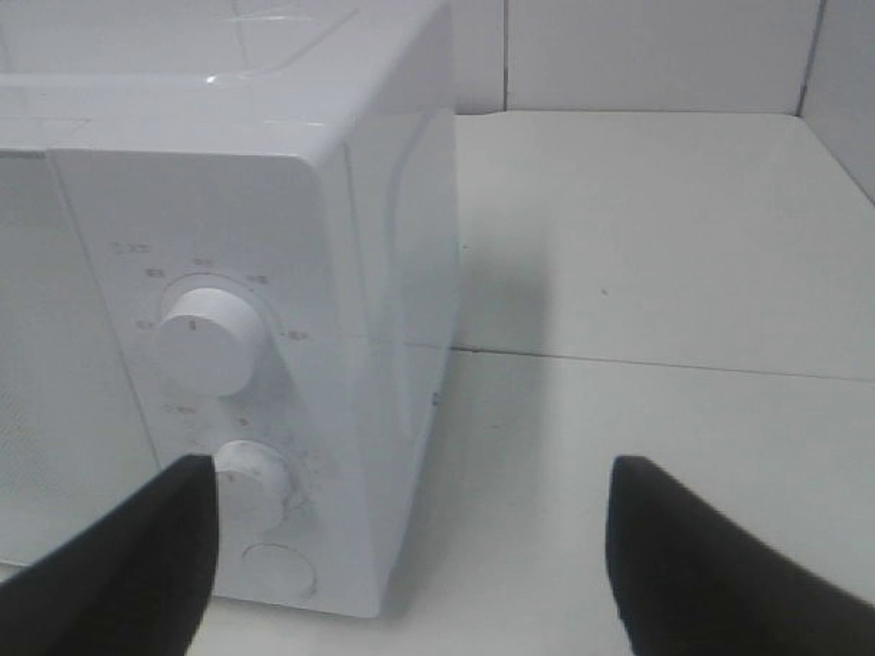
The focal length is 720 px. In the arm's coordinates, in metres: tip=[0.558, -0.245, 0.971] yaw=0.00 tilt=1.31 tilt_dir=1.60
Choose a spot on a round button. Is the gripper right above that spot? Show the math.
Round button: pixel (281, 571)
Spot straight below the gripper: below the picture
Gap right in the picture ≈ -0.079 m
Gap up in the picture ≈ 0.127 m
Picture right, in the arm's axes = (cos(yaw), sin(yaw)) = (cos(0.00), sin(0.00)) = (1.000, 0.000)
Picture up, in the arm's axes = (-sin(yaw), cos(yaw)) = (0.000, 1.000)
Move = gap right × picture right + gap up × picture up = -0.079 × (1.000, 0.000) + 0.127 × (0.000, 1.000) = (-0.079, 0.127) m
Target = tip + move = (0.558, -0.245) + (-0.079, 0.127) = (0.479, -0.118) m
Distance to move = √((-0.079)² + 0.127²) = 0.150 m
Lined up (within 0.02 m)? 0.150 ≥ 0.02, so no
